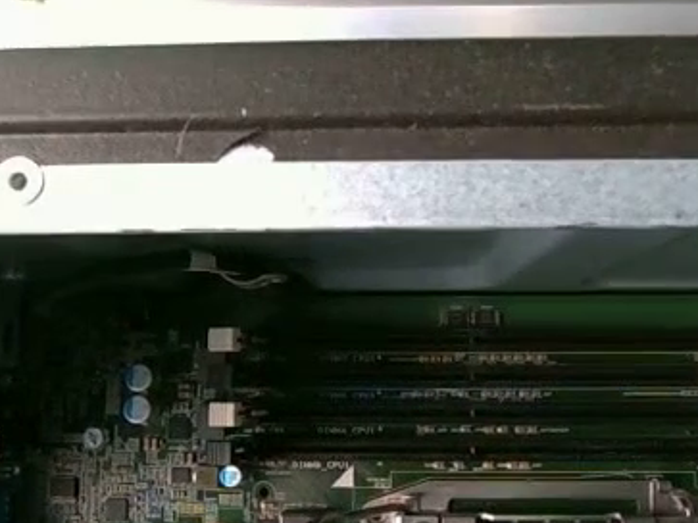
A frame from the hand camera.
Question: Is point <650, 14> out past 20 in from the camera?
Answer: No

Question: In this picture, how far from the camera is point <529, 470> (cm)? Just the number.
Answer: 21.1

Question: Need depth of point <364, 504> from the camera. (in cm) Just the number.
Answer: 21.3

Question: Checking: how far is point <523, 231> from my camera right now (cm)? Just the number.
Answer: 7.6

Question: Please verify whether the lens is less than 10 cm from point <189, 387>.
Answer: No

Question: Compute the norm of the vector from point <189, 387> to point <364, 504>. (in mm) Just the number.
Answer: 61

